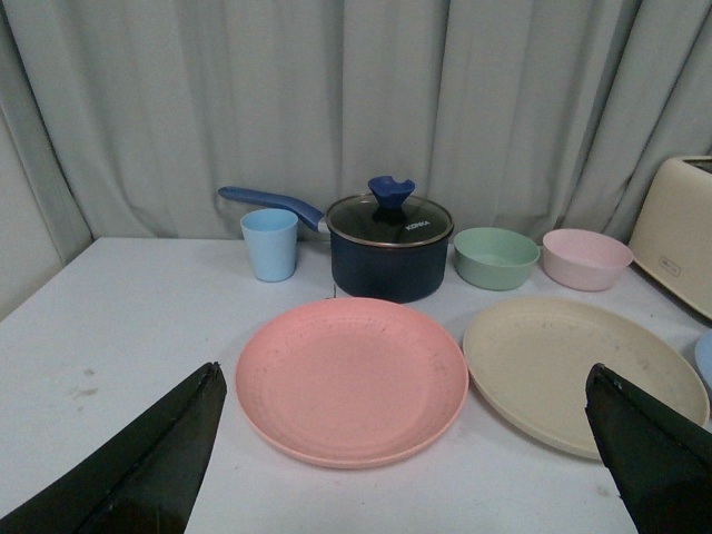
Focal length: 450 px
**Determine if the end effector, advanced 0.1 m along its pointing direction, would still be short of the pink plate located at <349, 383>. (yes/no)**
yes

**How far must the arm move sideways so the gripper is aligned with the pink plate located at <349, 383>, in m? Reply in plain English.**
The left/right displacement of the pink plate located at <349, 383> relative to the tool tip is 0.014 m to the left.

**Find how much the pink plate located at <349, 383> is above or below the end effector axis, per the wrist camera. (Unit: m) Reply in plain English.**
Looking through the wrist camera, the vertical separation between the gripper's forward line and the pink plate located at <349, 383> is 0.254 m down.

